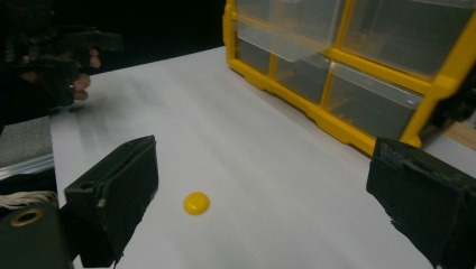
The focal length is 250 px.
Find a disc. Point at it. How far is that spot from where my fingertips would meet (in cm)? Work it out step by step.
Where the fingertips would meet: pixel (256, 148), depth: about 11.2 cm
Disc: pixel (197, 202), depth: about 27.4 cm
Ahead = object depth - fingertip depth = 27.4 - 11.2 = 16.2 cm
Right of the fingertips: about -5.4 cm
Down from the fingertips: about 7.0 cm
Straight-line distance = sqrt(ahead^2 + right^2 + down^2) = sqrt(16.2^2 + (-5.4)^2 + 7.0^2) = 18.5 cm
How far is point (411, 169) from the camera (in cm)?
6.8
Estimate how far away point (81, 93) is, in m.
0.39
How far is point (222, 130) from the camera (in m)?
0.38
